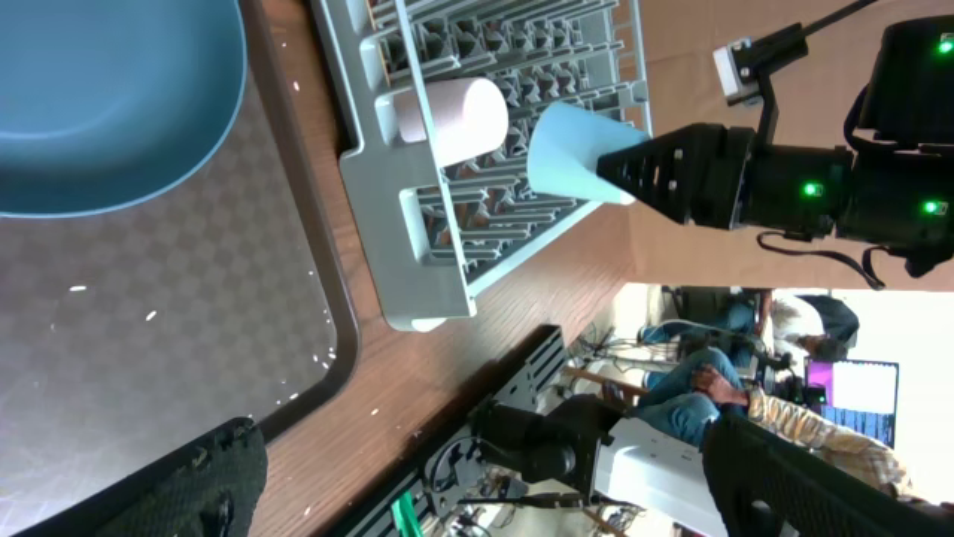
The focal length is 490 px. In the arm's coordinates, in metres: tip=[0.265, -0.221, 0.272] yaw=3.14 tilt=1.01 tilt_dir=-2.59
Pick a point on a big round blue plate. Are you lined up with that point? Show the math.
Big round blue plate: at (124, 67)
Going straight down, the gripper lands at: (64, 328)
Error right in the image ≈ 0.024 m
Error up in the image ≈ 0.149 m
Image right, in the arm's axes = (cos(yaw), sin(yaw)) = (cos(3.14), sin(3.14)) = (-1.000, 0.002)
Image up, in the arm's axes = (-sin(yaw), cos(yaw)) = (-0.002, -1.000)
Move = error right * image right + error up * image up = 0.024 * (-1.000, 0.002) + 0.149 * (-0.002, -1.000) = (-0.024, -0.149) m
New position = tip + move = (0.265, -0.221) + (-0.024, -0.149) = (0.241, -0.370) m
Length of the move = sqrt((-0.024)^2 + (-0.149)^2) = 0.151 m
Lined up (within 0.02 m)? 0.151 >= 0.02, so no
